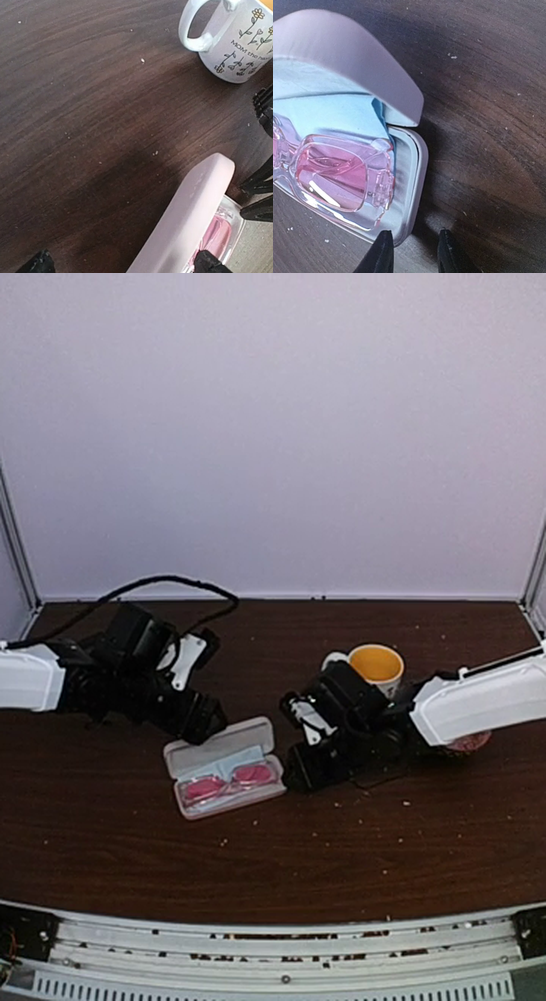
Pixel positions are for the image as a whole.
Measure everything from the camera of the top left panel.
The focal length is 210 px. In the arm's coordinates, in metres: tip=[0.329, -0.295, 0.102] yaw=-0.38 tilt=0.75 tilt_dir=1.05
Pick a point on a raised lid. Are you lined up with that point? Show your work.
Raised lid: at (180, 235)
Going straight down, the gripper lands at: (110, 243)
Error right in the picture ~ 0.032 m
Error up in the picture ~ 0.013 m
Picture right, in the arm's axes = (cos(yaw), sin(yaw)) = (cos(-0.38), sin(-0.38)) = (0.929, -0.371)
Picture up, in the arm's axes = (-sin(yaw), cos(yaw)) = (0.371, 0.929)
Move = error right * picture right + error up * picture up = 0.032 * (0.929, -0.371) + 0.013 * (0.371, 0.929) = (0.035, 0.000) m
New position = tip + move = (0.329, -0.295) + (0.035, 0.000) = (0.364, -0.295) m
Length of the move = sqrt(0.035**2 + 0.000**2) = 0.035 m
Lined up (within 0.02 m)? 0.035 >= 0.02, so no
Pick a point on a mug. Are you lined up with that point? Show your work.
Mug: at (244, 37)
Going straight down, the gripper lands at: (110, 243)
Error right in the picture ~ 0.123 m
Error up in the picture ~ 0.185 m
Picture right, in the arm's axes = (cos(yaw), sin(yaw)) = (cos(-0.38), sin(-0.38)) = (0.929, -0.371)
Picture up, in the arm's axes = (-sin(yaw), cos(yaw)) = (0.371, 0.929)
Move = error right * picture right + error up * picture up = 0.123 * (0.929, -0.371) + 0.185 * (0.371, 0.929) = (0.183, 0.126) m
New position = tip + move = (0.329, -0.295) + (0.183, 0.126) = (0.512, -0.169) m
Length of the move = sqrt(0.183**2 + 0.126**2) = 0.222 m
Lined up (within 0.02 m)? 0.222 >= 0.02, so no
